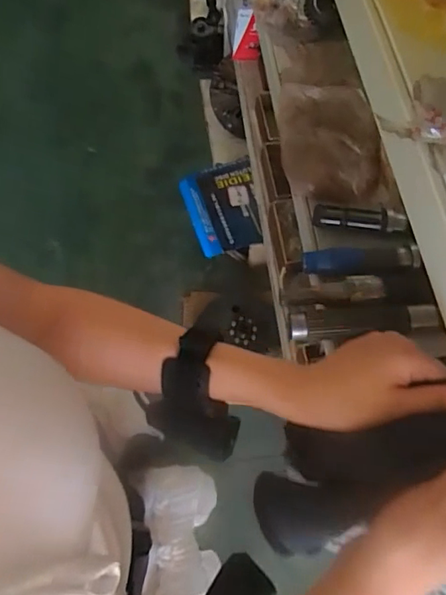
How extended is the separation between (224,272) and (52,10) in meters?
1.30

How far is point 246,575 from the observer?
0.35 m

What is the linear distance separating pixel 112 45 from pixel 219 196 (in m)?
0.87

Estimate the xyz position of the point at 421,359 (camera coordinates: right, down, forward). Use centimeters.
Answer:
(13.3, 3.7, 33.9)

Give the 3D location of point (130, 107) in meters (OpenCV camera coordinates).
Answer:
(-0.337, -0.697, 1.679)

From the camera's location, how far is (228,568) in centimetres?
35.4

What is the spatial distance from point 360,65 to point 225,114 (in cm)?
118.6

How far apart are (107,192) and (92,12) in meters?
0.80

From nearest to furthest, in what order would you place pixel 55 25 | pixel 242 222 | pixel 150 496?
1. pixel 150 496
2. pixel 242 222
3. pixel 55 25

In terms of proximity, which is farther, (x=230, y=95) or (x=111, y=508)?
(x=230, y=95)

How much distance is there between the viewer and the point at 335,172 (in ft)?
2.36

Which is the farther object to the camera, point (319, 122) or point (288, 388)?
point (319, 122)

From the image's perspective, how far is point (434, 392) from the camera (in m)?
0.33

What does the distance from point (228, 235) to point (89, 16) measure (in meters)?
1.15

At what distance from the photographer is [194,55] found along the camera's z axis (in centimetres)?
165.3

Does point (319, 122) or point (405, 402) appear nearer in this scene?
point (405, 402)

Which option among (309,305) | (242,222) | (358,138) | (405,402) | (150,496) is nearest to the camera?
(405,402)

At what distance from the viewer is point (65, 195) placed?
1.63 meters

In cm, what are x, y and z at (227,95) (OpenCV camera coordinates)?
(1.5, -66.3, 149.5)

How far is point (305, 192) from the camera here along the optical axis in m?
0.73

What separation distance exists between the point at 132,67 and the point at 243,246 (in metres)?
0.91

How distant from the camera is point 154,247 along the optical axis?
1.57 metres

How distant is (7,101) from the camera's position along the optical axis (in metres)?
1.63
